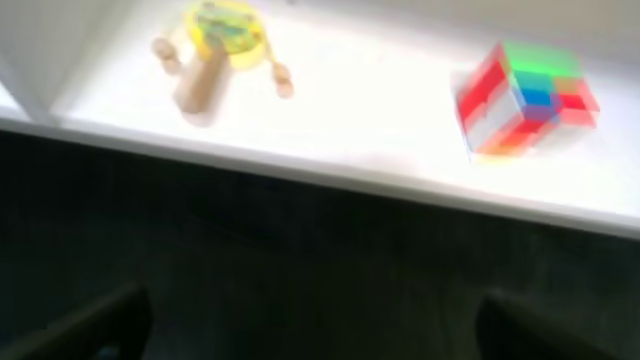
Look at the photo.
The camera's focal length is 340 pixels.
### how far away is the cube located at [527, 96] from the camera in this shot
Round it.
20 centimetres from the camera.

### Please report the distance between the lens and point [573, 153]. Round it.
Point [573, 153] sits about 26 centimetres away.

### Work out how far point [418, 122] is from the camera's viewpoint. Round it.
Roughly 24 centimetres from the viewpoint.

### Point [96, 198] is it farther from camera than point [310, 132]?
Yes.

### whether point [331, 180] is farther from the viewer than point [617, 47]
No.

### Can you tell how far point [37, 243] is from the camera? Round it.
Roughly 23 centimetres.

